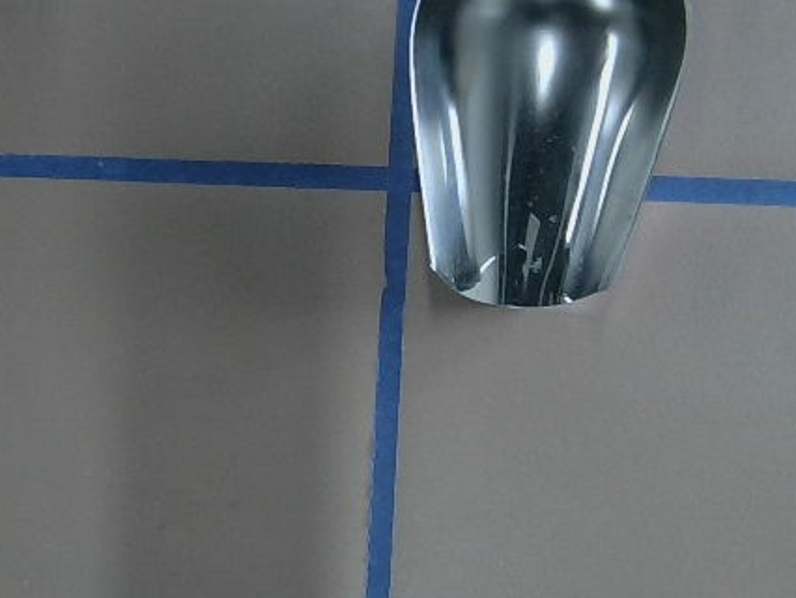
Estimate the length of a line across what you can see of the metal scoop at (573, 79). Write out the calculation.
Physical span: about 9.5 cm
Edge pixels: (410, 79), (679, 79)
Span in the image = 679 - 410 = 269 px
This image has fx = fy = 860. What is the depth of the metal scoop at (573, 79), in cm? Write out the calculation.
Distance = focal length * physical span / span in the image = 860 * 9.5 / 269 = 30.4 cm
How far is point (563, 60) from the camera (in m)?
0.31
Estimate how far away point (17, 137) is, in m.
0.37
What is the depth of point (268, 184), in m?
0.36
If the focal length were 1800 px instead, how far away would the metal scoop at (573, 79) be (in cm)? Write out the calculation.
Distance = focal length * physical span / span in the image = 1800 * 9.5 / 269 = 63.6 cm
